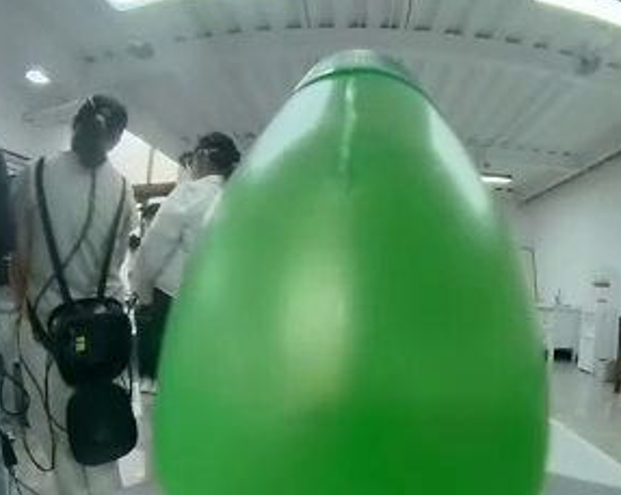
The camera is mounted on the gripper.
Tell me how far into the scene pixel (576, 210) sits, measured from the camera. Roughly is fine.
About 13 feet.
Which would the camera see as farther away: pixel (50, 266) or the green cleaner bottle at pixel (355, 381)?
Pixel (50, 266).
Pixel (578, 385) — depth? Roughly is fine.
About 9 feet.
Which is the more distant of pixel (606, 258) and pixel (522, 208)?
Pixel (522, 208).
Checking: how far is pixel (587, 241) from my camera right now? Roughly is fine.
About 12 feet.
How far away from the viewer does pixel (451, 16) sit? Roughly is fine.
About 7 feet.
Distance, pixel (451, 16) to the green cleaner bottle at pixel (355, 381)? Roughly is fine.
About 10 feet.
